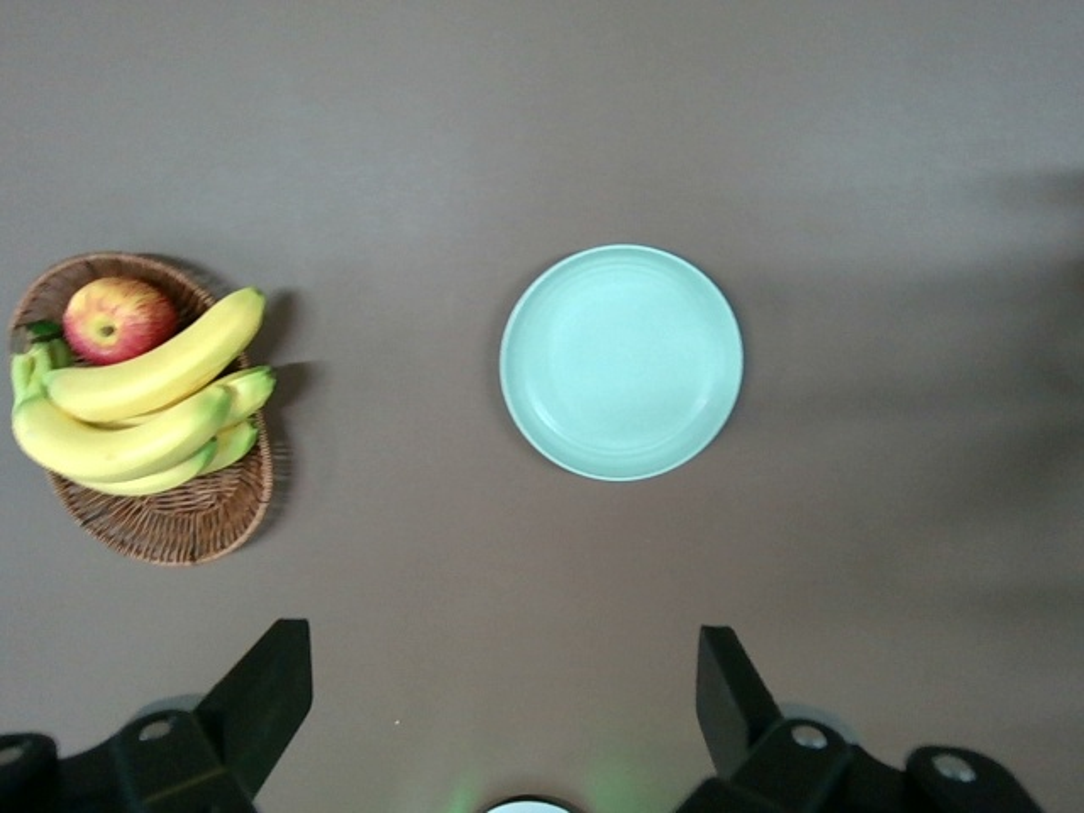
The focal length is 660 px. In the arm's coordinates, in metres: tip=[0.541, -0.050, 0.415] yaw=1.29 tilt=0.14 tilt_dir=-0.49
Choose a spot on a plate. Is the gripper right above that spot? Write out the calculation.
Plate: at (622, 339)
Spot straight below the gripper: (548, 379)
Gap right in the image ≈ 0.063 m
Gap up in the image ≈ 0.034 m
Image right, in the arm's axes = (cos(yaw), sin(yaw)) = (cos(1.29), sin(1.29)) = (0.277, 0.961)
Image up, in the arm's axes = (-sin(yaw), cos(yaw)) = (-0.961, 0.277)
Move = gap right × image right + gap up × image up = 0.063 × (0.277, 0.961) + 0.034 × (-0.961, 0.277) = (-0.015, 0.070) m
Target = tip + move = (0.541, -0.050) + (-0.015, 0.070) = (0.526, 0.020) m
Length of the move = √((-0.015)² + 0.070²) = 0.072 m
Lined up (within 0.02 m)? 0.072 ≥ 0.02, so no
